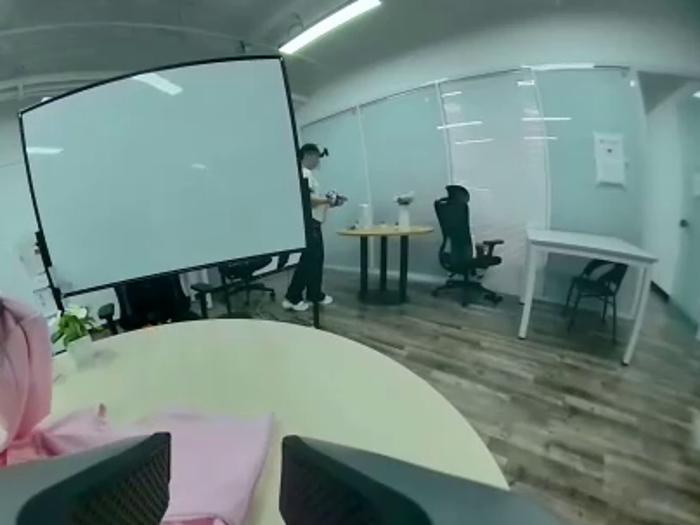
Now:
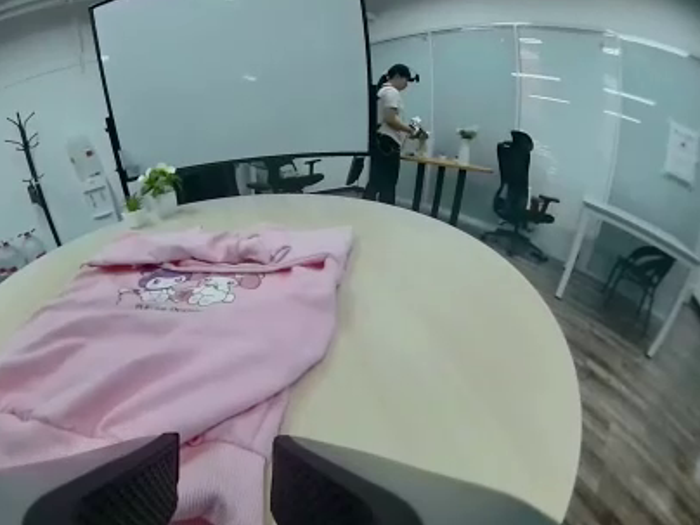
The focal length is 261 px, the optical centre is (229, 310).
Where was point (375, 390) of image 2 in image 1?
out of view
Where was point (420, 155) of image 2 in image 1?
[361, 228]
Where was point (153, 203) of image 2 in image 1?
[68, 349]
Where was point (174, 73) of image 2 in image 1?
[101, 184]
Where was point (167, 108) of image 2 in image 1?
[96, 221]
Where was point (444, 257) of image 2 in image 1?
[391, 448]
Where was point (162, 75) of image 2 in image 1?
[89, 186]
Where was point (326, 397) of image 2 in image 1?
out of view
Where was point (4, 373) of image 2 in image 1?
out of view
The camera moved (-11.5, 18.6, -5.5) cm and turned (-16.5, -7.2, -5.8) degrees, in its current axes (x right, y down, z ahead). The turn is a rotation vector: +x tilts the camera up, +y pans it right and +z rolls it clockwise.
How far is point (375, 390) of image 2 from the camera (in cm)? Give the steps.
In image 1: out of view, so can't triangulate
Estimated depth ≈ 17.2 cm
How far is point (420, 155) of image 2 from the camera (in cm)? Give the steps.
In image 1: (361, 228)
Lens distortion: too large to triangulate
Estimated depth ≈ 190.4 cm
